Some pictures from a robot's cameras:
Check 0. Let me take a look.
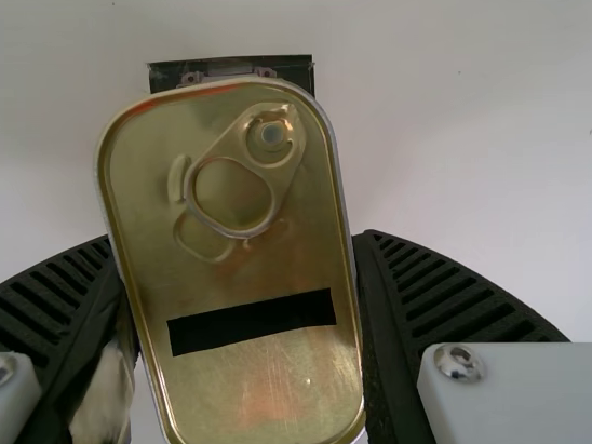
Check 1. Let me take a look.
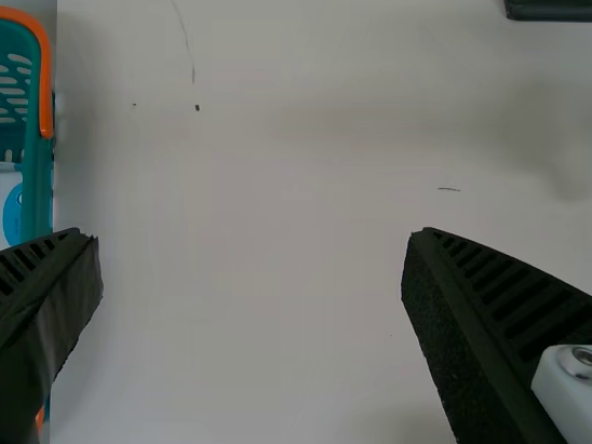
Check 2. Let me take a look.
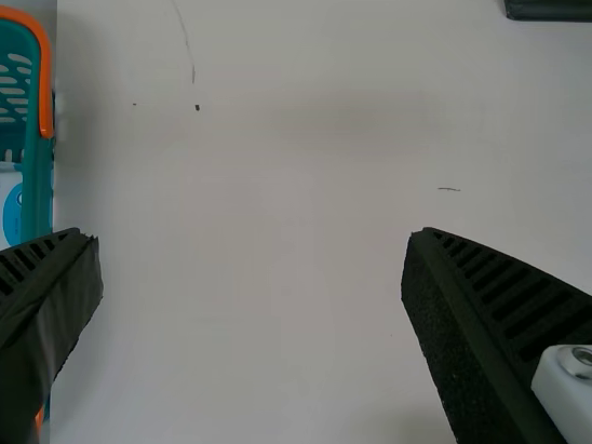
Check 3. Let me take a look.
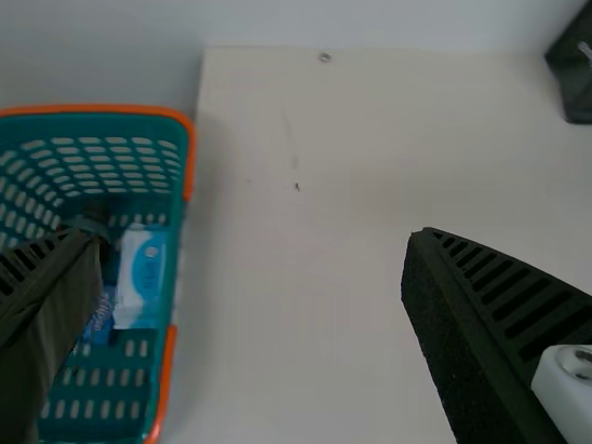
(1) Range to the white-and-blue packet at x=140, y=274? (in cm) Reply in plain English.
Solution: 53.5 cm from the camera.
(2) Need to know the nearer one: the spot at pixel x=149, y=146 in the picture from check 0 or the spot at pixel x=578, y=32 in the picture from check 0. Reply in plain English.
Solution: The spot at pixel x=149, y=146 in the picture from check 0 is nearer the lens.
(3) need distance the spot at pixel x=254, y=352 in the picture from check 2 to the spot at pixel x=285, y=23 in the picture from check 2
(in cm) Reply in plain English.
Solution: My estimate is 32.7 cm.
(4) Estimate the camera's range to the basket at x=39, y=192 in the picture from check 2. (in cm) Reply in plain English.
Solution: The camera is 31.1 cm from the basket at x=39, y=192 in the picture from check 2.
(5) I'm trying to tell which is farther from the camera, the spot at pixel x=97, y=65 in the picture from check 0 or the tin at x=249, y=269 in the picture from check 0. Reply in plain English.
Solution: I'd go with the spot at pixel x=97, y=65 in the picture from check 0.
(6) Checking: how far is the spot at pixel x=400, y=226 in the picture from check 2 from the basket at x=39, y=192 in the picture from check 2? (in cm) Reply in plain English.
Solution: I get 31.0 cm.
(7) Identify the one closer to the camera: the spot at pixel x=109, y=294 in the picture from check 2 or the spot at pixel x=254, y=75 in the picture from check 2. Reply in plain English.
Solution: The spot at pixel x=109, y=294 in the picture from check 2 is closer to the camera.
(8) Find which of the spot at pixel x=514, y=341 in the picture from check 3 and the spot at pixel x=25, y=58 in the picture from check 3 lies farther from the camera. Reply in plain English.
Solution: That would be the spot at pixel x=25, y=58 in the picture from check 3.
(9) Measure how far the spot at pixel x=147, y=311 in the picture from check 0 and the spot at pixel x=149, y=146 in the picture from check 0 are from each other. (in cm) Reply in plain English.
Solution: 4.0 cm
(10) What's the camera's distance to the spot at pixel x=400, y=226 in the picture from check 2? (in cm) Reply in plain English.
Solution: I'd say 40.6 cm.
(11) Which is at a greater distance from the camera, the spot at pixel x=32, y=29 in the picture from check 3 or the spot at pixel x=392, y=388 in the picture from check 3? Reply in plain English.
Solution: I'd go with the spot at pixel x=32, y=29 in the picture from check 3.
